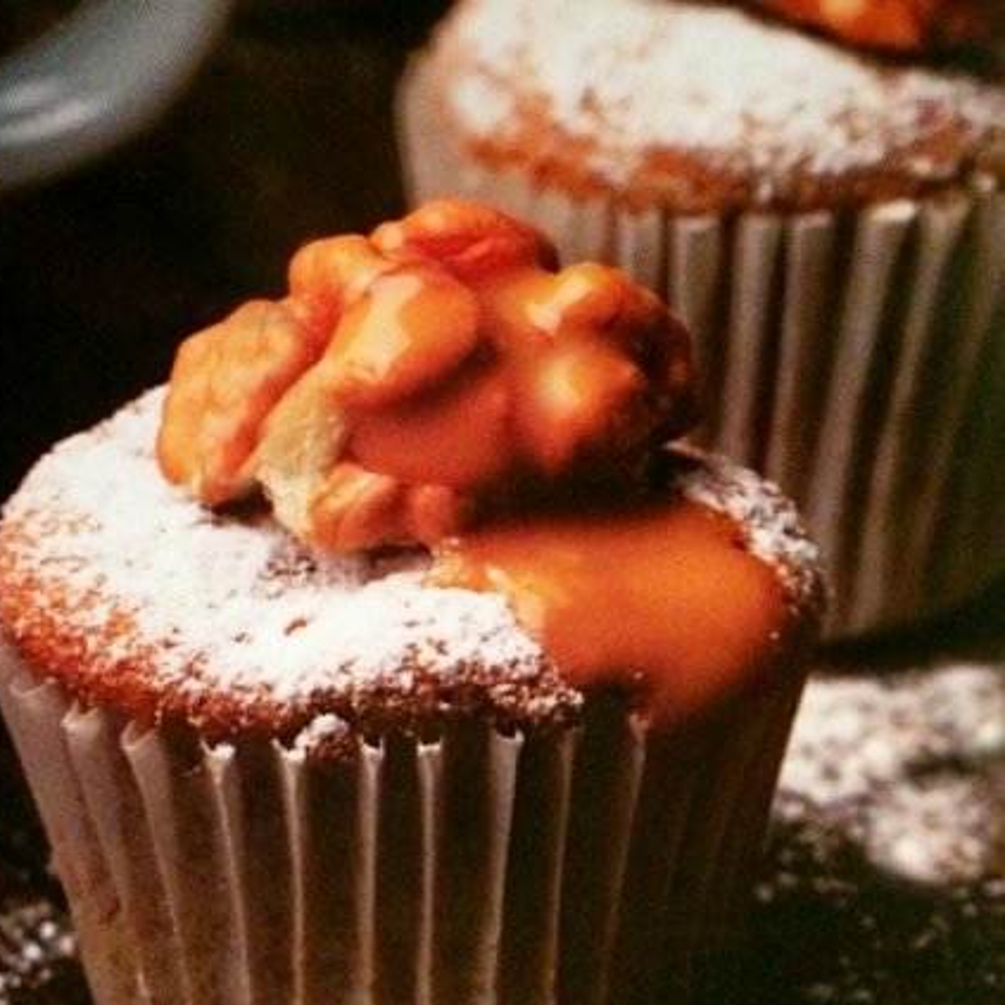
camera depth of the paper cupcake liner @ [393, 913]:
27 cm
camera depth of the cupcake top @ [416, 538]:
26 cm
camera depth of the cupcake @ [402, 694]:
26 cm
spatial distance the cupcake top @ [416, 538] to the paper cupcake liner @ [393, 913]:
3 cm
